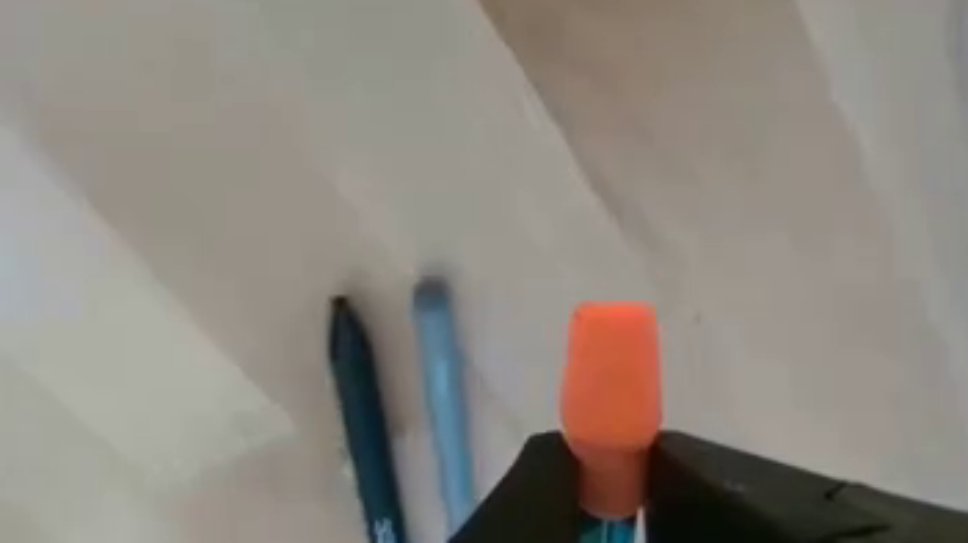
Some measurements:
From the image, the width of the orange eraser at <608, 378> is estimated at 11 mm.
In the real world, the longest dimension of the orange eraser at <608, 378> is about 23 mm.
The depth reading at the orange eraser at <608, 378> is 95 mm.
